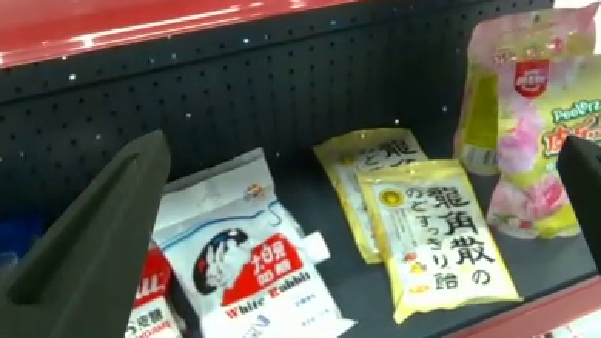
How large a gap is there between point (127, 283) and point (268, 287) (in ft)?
1.30

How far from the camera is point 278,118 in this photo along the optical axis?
61.4cm

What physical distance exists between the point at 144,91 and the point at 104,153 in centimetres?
8.5

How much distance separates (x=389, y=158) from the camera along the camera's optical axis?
626mm

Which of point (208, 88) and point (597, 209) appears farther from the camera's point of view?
point (208, 88)

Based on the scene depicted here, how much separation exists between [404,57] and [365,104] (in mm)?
75

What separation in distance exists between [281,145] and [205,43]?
0.17 metres

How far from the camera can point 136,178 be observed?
111 millimetres

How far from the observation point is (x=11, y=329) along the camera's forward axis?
76 mm

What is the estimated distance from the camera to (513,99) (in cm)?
47.3

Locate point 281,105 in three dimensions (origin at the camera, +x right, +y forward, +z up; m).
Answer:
(-0.021, 0.605, 0.075)

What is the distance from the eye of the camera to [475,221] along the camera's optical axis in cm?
55.1

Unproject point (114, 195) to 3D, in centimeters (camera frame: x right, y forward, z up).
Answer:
(-3.8, 10.5, -0.5)

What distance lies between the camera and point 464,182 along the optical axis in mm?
589

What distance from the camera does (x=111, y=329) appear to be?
9.5 centimetres

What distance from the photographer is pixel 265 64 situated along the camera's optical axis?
56.7cm

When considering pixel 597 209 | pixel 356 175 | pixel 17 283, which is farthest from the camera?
pixel 356 175

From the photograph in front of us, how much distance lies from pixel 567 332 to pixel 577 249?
420mm

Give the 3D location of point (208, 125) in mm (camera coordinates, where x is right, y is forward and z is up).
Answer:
(-104, 589, 49)

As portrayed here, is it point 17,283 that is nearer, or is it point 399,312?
point 17,283

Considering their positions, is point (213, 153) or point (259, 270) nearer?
point (259, 270)

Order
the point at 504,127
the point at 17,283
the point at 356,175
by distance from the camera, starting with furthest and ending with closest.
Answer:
the point at 356,175 → the point at 504,127 → the point at 17,283

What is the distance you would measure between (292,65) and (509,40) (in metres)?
0.24
